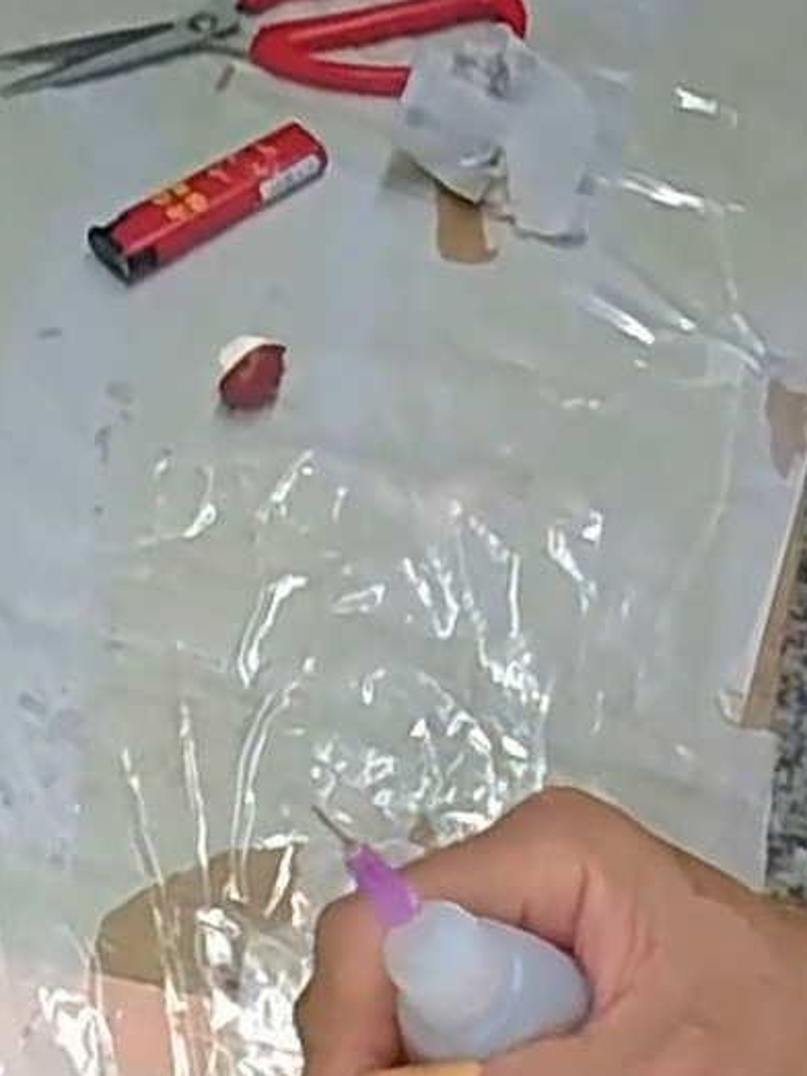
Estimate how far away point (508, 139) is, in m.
0.400
